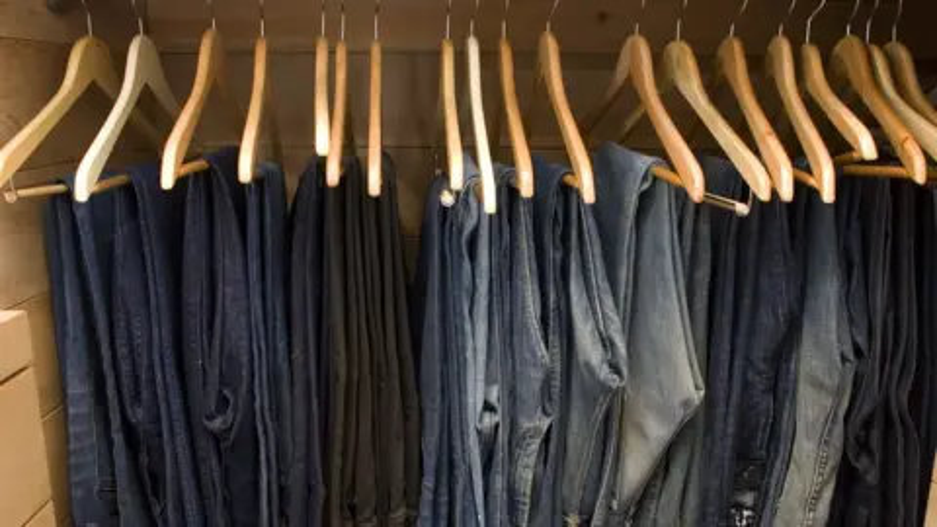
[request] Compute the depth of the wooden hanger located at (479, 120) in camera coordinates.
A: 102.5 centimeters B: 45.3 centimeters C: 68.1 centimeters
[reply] A
